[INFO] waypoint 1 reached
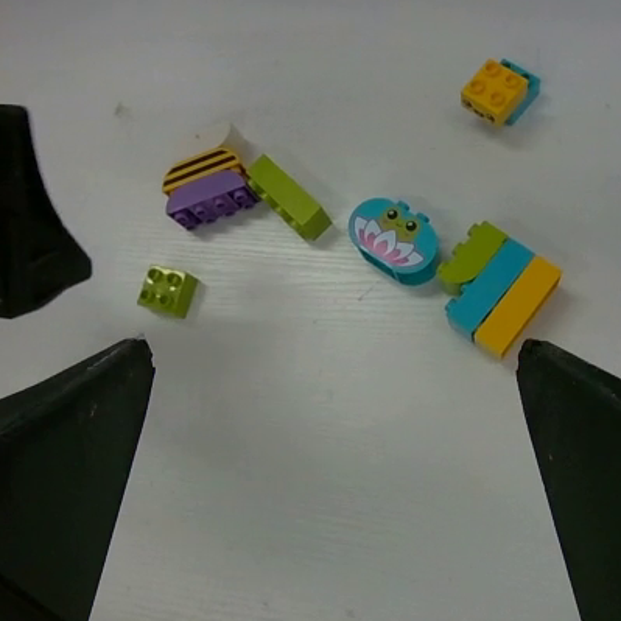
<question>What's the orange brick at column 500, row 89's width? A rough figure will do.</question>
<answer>approx. 3 cm</answer>
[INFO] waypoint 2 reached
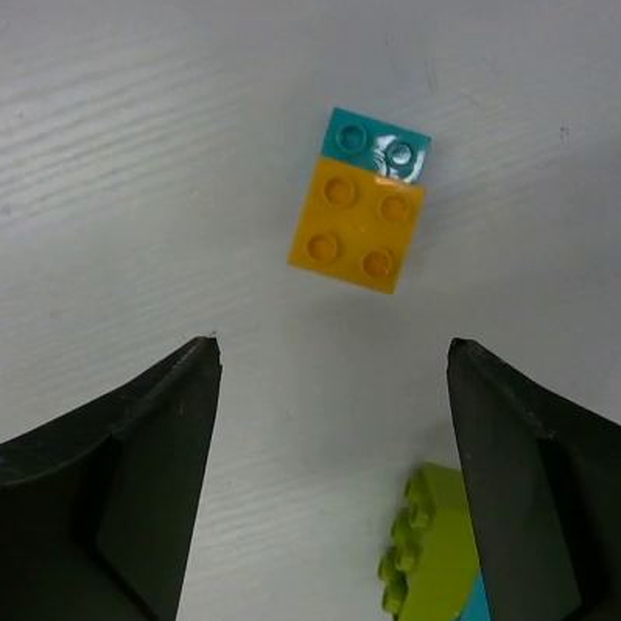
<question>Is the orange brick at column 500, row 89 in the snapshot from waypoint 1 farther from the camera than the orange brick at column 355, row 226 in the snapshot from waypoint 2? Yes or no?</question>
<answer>yes</answer>
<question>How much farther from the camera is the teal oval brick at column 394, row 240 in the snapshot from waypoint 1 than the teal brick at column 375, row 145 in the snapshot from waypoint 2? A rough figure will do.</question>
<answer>21 cm</answer>
